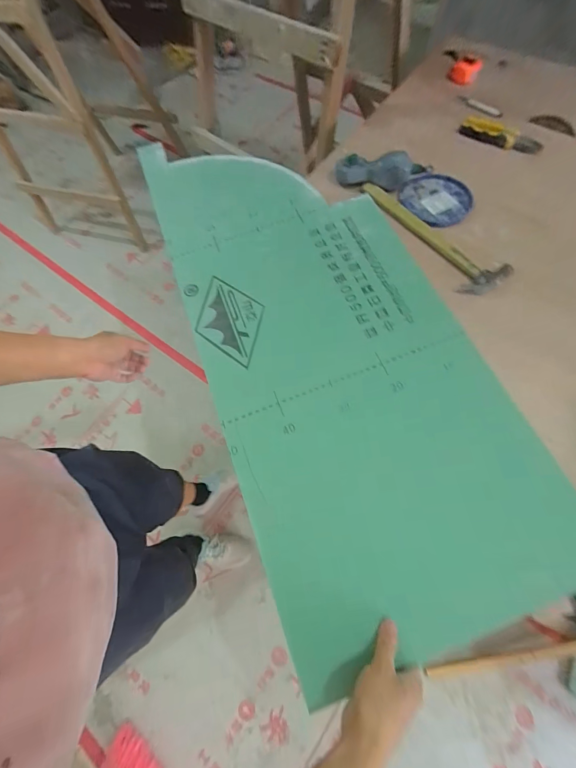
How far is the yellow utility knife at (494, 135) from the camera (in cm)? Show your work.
Edges: (461, 123), (542, 149)
True size parallel to the image plane ≈ 22.2 cm
Apparent size = sqrt((542 - 461)^2 + (149 - 123)^2) = 85 px
Focal length ≈ 310 px
Distance = focal length * true size / apparent size = 310 * 22.2 / 85 = 81.0 cm
